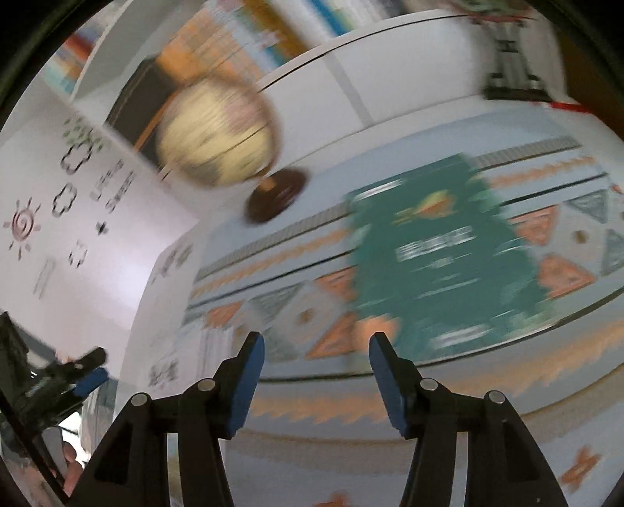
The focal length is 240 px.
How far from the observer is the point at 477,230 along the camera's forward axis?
0.182m

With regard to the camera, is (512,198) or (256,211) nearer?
(512,198)

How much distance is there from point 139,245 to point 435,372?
1.844m

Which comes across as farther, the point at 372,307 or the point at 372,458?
the point at 372,307

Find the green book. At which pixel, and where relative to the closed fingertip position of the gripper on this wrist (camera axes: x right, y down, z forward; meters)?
[437,257], offset (0.107, -0.053, 0.065)

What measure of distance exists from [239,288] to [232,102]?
260 mm

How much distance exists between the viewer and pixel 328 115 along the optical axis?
383mm

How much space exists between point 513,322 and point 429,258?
95 mm

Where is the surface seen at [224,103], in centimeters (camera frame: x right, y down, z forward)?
(-11.4, -21.7, 22.9)

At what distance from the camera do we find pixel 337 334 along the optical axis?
0.218 m

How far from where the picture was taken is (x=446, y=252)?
19.1 centimetres

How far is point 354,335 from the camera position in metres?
0.208

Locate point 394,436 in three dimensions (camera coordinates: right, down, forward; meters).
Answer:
(0.060, 0.120, 0.144)

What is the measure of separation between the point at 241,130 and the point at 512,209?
1.064 feet

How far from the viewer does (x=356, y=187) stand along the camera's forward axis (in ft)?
1.001

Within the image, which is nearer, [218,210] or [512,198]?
[512,198]

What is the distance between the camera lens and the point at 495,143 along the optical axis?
21.4cm

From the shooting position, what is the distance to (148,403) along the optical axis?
61 millimetres
